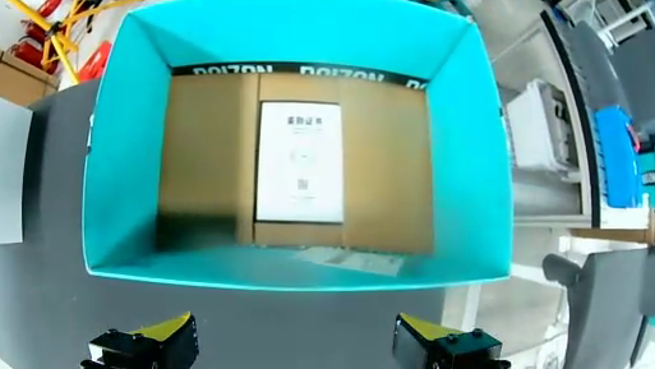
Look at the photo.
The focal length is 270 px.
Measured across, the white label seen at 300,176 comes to 10.9 centimetres.
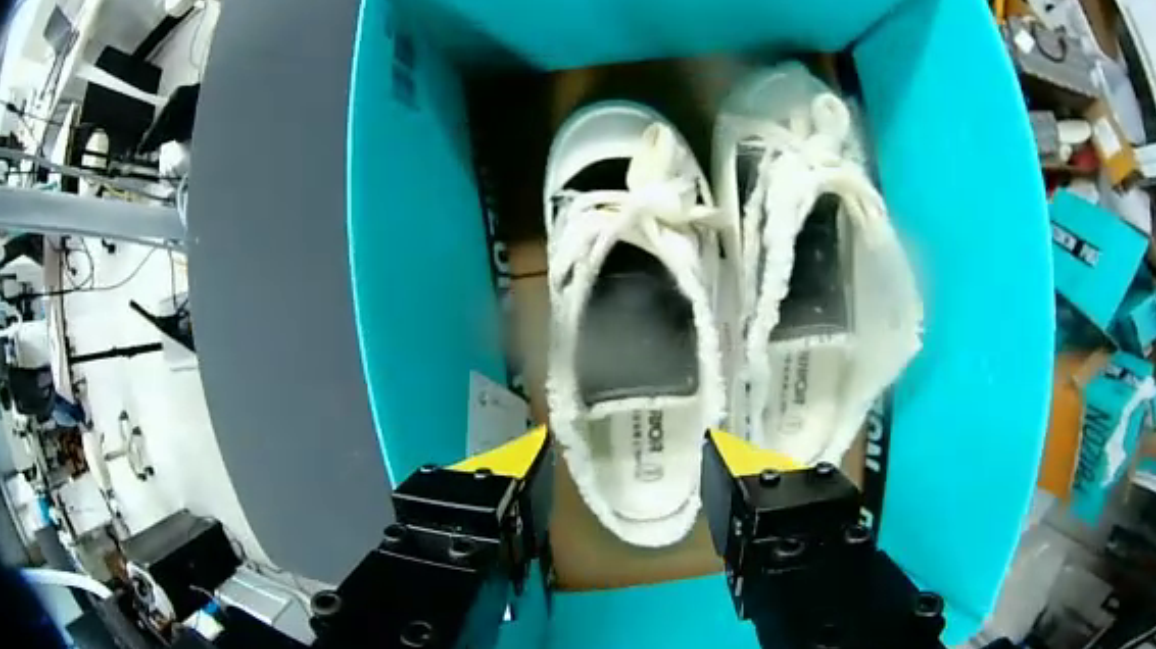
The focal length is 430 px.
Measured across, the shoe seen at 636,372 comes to 7.1 centimetres.
